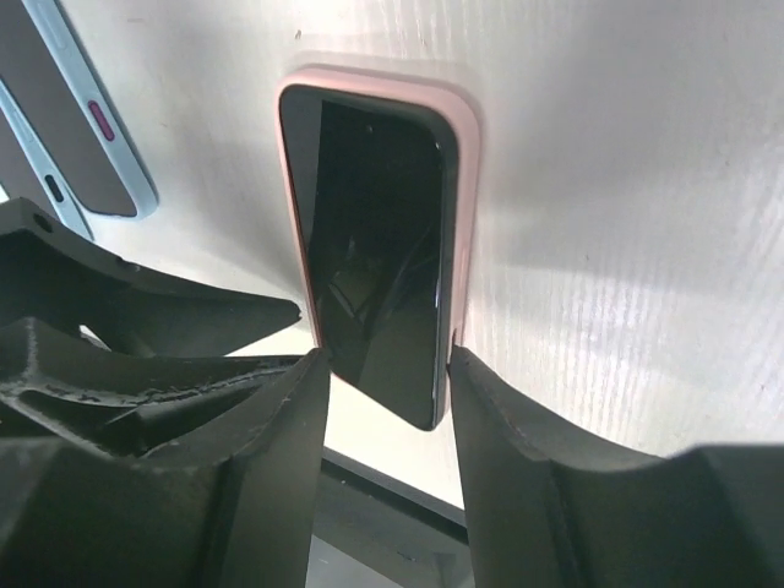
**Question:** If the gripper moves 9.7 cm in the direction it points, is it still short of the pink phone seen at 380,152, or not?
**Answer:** nope

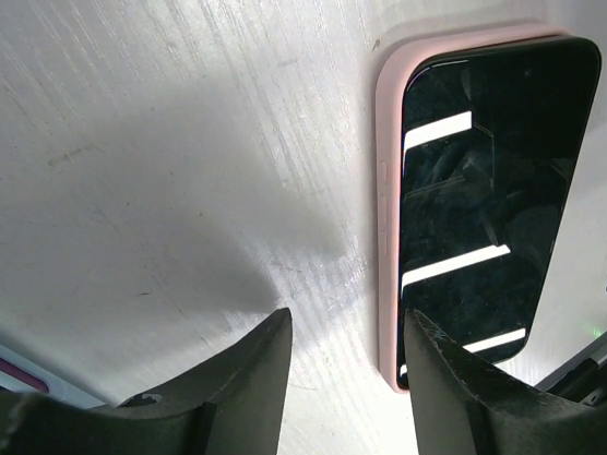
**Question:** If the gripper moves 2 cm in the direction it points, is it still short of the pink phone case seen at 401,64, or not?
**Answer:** yep

